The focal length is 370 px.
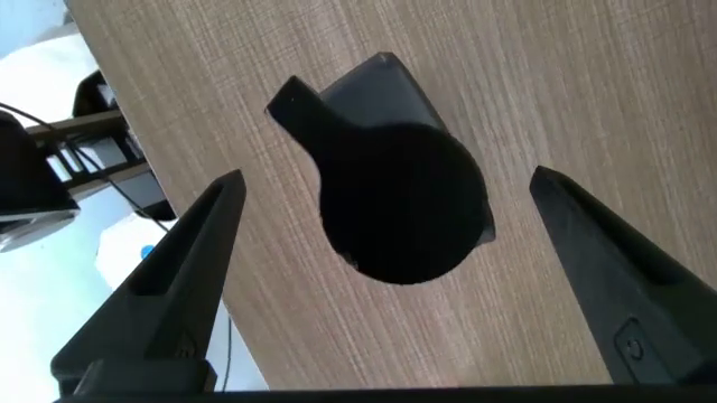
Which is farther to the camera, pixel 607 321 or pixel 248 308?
pixel 248 308

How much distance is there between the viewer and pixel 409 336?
19.3cm

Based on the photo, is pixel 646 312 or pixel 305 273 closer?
pixel 646 312

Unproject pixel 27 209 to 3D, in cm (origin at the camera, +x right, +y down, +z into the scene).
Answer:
(-40.6, 1.2, 44.3)

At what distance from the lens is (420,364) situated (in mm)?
196

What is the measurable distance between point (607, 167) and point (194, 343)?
0.184 metres

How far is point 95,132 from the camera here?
24.40 inches

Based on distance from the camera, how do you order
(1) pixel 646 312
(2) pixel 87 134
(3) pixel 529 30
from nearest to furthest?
(1) pixel 646 312 < (3) pixel 529 30 < (2) pixel 87 134

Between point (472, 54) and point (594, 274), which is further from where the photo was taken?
point (472, 54)

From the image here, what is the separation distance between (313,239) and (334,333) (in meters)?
0.053

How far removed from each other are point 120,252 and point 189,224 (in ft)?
2.666

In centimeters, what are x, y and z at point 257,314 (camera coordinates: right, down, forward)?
(-5.4, 6.1, 19.5)

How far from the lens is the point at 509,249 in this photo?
0.595 feet

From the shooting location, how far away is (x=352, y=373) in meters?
0.199

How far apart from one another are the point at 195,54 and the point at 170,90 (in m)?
0.021

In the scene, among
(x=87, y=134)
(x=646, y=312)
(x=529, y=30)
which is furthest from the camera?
(x=87, y=134)

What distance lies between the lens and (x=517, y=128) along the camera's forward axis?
0.170 metres

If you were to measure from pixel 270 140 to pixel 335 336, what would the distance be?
10.8cm

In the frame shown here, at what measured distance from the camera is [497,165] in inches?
6.84

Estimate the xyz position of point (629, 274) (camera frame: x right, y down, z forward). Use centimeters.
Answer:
(5.8, 1.6, 7.8)

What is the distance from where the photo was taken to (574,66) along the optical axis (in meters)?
0.163

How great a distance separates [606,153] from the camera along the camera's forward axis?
0.170 metres

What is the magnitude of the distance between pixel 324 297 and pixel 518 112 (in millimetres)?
131
